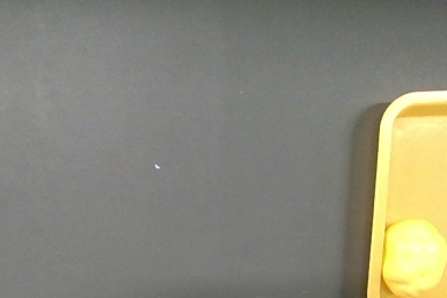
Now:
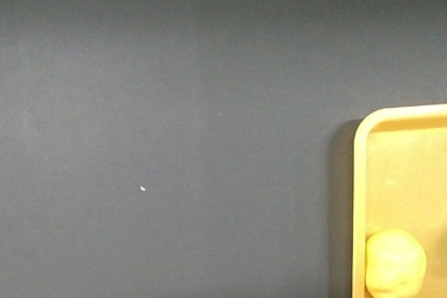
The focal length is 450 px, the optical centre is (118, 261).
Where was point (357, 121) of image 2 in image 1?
[384, 104]
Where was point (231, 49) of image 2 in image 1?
[256, 23]
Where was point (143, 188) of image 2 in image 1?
[157, 166]
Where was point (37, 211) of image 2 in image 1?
[48, 186]
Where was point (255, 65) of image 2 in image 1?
[280, 41]
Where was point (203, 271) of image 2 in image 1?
[215, 255]
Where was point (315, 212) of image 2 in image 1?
[334, 198]
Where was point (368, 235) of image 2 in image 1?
[388, 225]
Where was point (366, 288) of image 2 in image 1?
[382, 278]
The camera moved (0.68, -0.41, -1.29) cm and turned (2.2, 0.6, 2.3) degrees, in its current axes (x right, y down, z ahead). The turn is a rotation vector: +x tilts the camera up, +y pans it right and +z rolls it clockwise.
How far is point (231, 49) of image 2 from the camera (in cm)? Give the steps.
Match in image 1: (256, 23)
Lens distortion: small
Corrected for the turn = (256, 23) rotated by (-2.2, -0.6, -2.3) degrees = (239, 40)
Disparity in y = 40 - 49 = -9 px, too small to triangulate
Depth by eye: about 53.3 cm
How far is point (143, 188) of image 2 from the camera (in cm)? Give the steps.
Match in image 1: (157, 166)
Lens distortion: small
Corrected for the turn = (157, 166) rotated by (-2.2, -0.6, -2.3) degrees = (149, 183)
Disparity in x = 149 - 143 = 6 px, too small to triangulate
Depth by eye: about 56.2 cm
